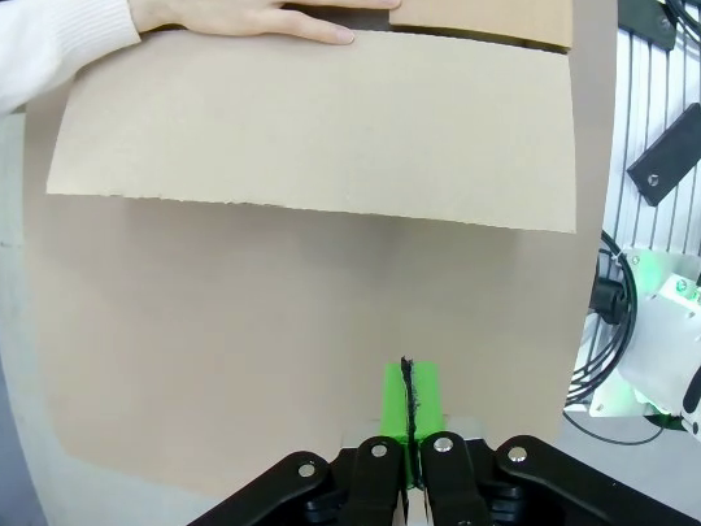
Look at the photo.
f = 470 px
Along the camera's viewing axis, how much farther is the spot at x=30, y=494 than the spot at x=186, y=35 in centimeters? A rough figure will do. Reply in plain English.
It's 139 cm farther away.
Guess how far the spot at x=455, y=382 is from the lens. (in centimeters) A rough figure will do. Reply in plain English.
Estimated at 43 cm.
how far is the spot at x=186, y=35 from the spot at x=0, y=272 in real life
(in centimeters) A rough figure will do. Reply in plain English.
Close to 169 cm.
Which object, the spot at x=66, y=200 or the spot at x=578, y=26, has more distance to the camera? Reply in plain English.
I'd go with the spot at x=66, y=200.
